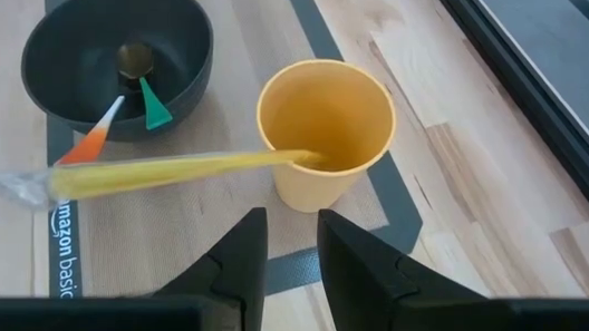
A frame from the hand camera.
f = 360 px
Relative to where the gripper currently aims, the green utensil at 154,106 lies 8.3 cm left and 0.5 cm up.
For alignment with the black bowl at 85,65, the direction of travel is left.
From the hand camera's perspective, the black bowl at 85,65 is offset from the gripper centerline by 2.3 cm up.
